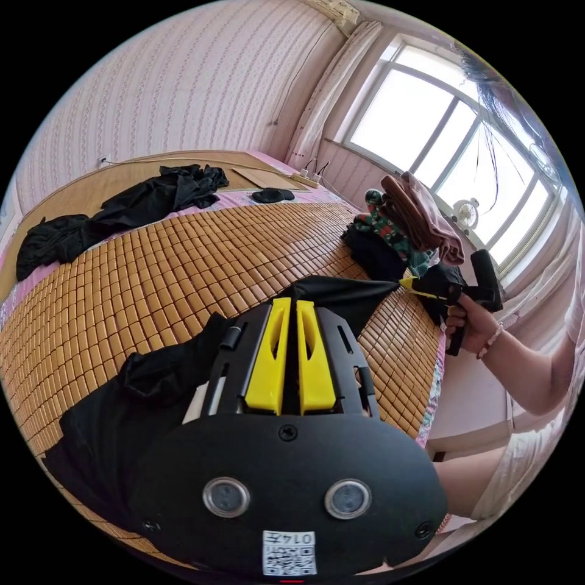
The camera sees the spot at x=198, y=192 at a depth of 54.5 cm.
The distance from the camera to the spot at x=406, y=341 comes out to 51.2 cm.
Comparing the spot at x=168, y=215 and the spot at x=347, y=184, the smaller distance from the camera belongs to the spot at x=168, y=215.
